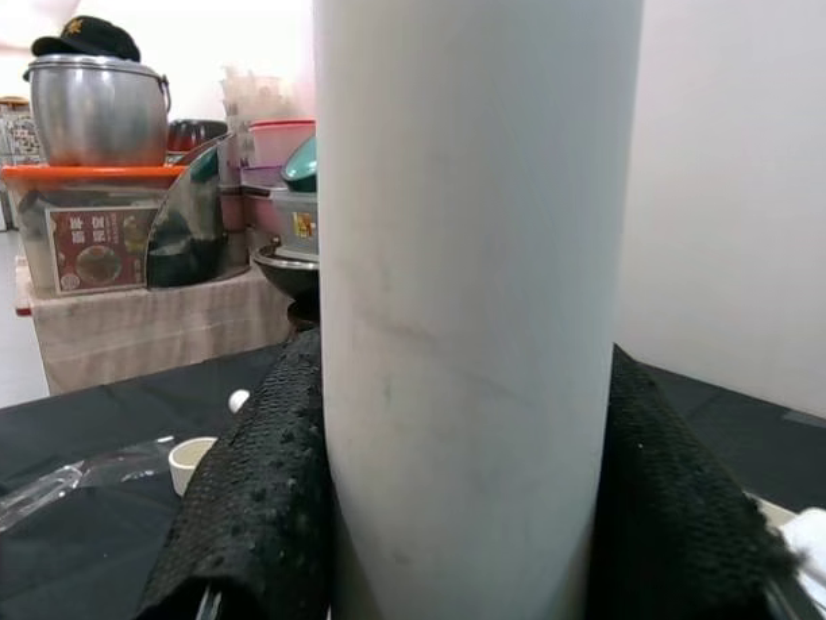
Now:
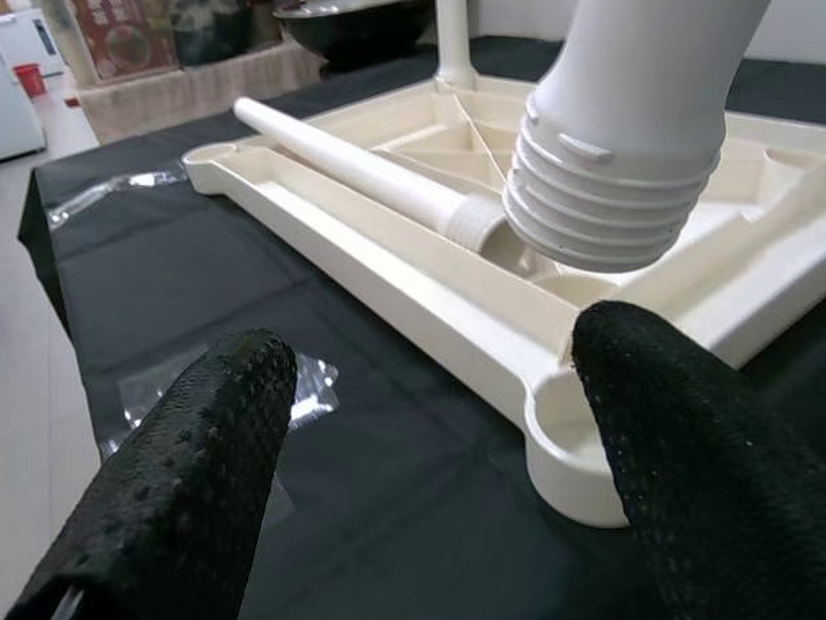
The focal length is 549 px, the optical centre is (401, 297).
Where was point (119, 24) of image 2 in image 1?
[95, 244]
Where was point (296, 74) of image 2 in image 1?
[260, 302]
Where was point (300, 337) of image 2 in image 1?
out of view
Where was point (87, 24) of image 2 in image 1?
[62, 242]
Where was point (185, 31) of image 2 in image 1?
[160, 256]
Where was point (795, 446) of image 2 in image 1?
on the gripper
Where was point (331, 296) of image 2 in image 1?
out of view
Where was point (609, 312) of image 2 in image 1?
on the gripper
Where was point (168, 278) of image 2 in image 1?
out of view
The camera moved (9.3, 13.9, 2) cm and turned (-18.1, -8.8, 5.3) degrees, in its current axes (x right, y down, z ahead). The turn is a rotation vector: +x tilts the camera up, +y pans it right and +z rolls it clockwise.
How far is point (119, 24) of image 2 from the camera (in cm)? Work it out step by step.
Match in image 1: (95, 244)
Lens distortion: small
With the camera's turn undone = (95, 244) rotated by (18.1, 8.8, -5.3) degrees = (169, 94)
Parallax in y = 94 - 24 = 70 px
Pixels from centre = 94 - 297 = -203 px
Depth = (focal length * move down - pixels from centre * move ahead) / parallax = (549 * 13.9 - (-203) * 2) / 70 = (7631.1 - (-406)) / 70 = 8037.1 / 70 = 114.8 cm
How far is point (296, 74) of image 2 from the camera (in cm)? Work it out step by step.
Match in image 1: (260, 302)
Lens distortion: small
With the camera's turn undone = (260, 302) rotated by (18.1, 8.8, -5.3) degrees = (336, 135)
Parallax in y = 135 - 74 = 61 px
Pixels from centre = 135 - 297 = -162 px
Depth = (focal length * move down - pixels from centre * move ahead) / parallax = (549 * 13.9 - (-162) * 2) / 61 = (7631.1 - (-324)) / 61 = 7955.1 / 61 = 130.4 cm
